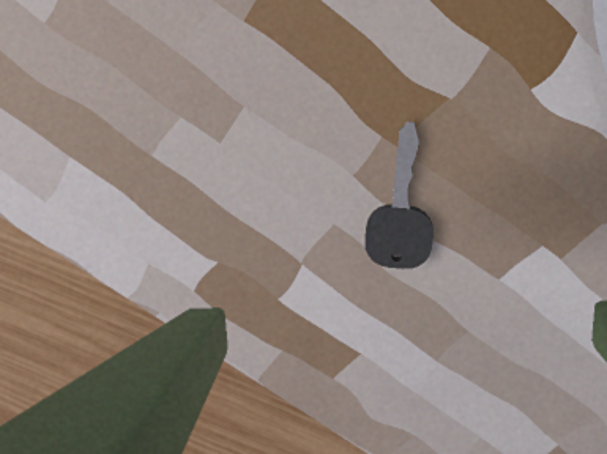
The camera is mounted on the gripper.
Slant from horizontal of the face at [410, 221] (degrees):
0
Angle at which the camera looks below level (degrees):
61
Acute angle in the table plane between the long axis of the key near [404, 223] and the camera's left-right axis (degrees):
89
